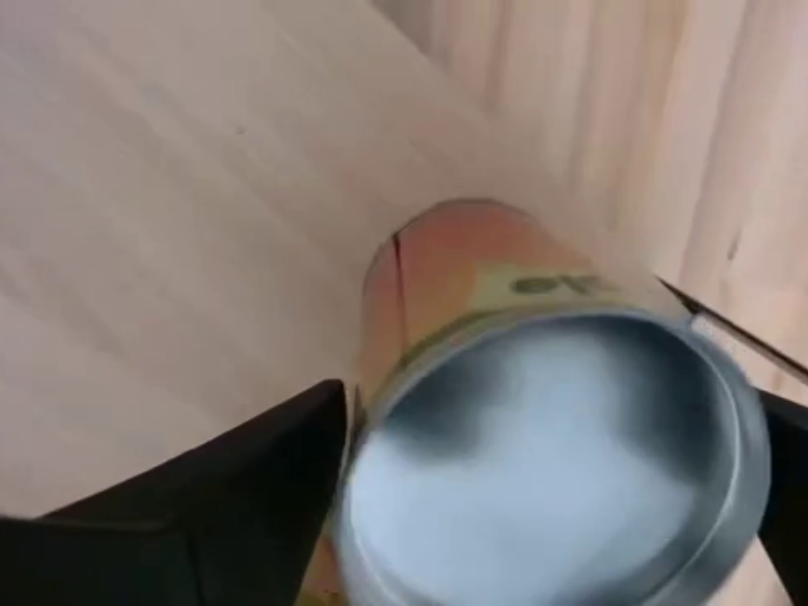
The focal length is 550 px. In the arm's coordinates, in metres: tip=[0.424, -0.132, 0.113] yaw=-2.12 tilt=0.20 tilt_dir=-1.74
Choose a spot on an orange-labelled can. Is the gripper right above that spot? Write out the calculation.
Orange-labelled can: at (541, 423)
Spot straight below the gripper: (538, 399)
Offset right in the image ≈ -0.004 m
Offset up in the image ≈ 0.003 m
Image right, in the arm's axes = (cos(yaw), sin(yaw)) = (cos(-2.12), sin(-2.12)) = (-0.522, -0.853)
Image up, in the arm's axes = (-sin(yaw), cos(yaw)) = (0.853, -0.522)
Move = offset right · image right + offset up · image up = -0.004 · (-0.522, -0.853) + 0.003 · (0.853, -0.522) = (0.005, 0.002) m
Goal = tip + move = (0.424, -0.132) + (0.005, 0.002) = (0.429, -0.130) m
Length of the move = √(0.005² + 0.002²) = 0.005 m
Lined up (within 0.02 m)? 0.005 < 0.02, so yes
